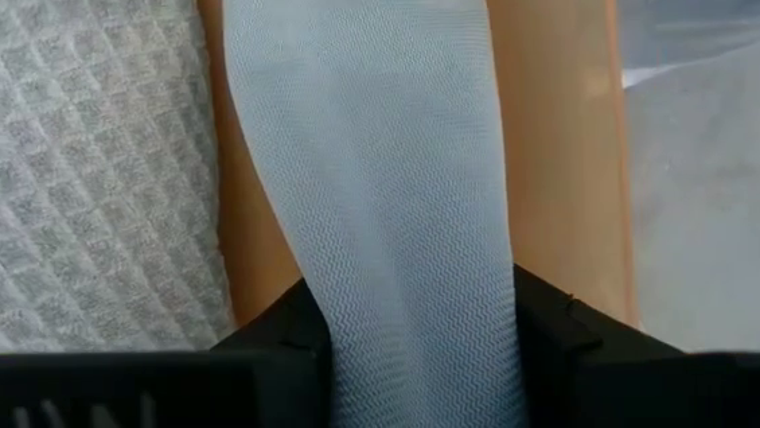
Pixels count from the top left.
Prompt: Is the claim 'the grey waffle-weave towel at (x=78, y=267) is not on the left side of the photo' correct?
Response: No

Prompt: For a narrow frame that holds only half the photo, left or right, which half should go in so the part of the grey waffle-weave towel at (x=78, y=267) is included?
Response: Left

